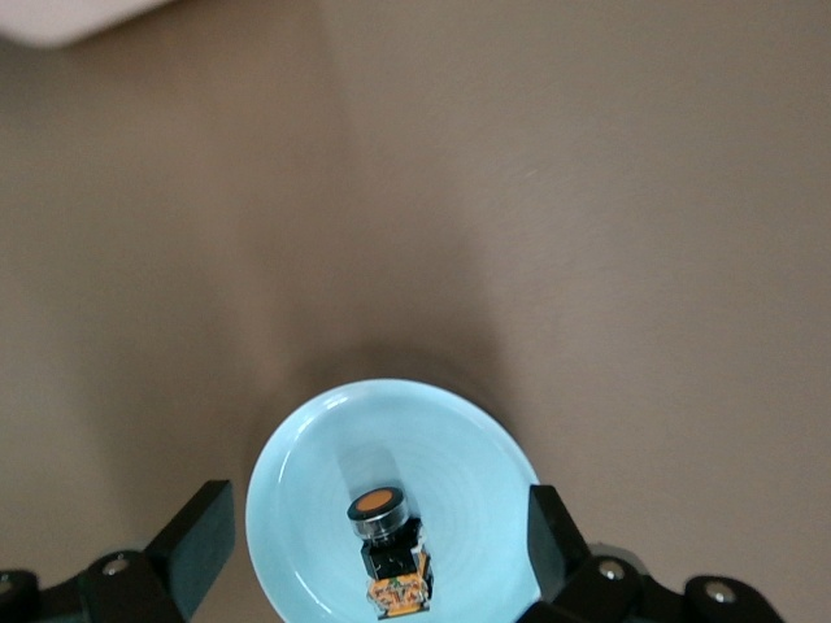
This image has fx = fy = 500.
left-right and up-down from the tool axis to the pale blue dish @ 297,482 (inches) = 2.5 left / 2.5 down
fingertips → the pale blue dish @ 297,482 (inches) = 6.8
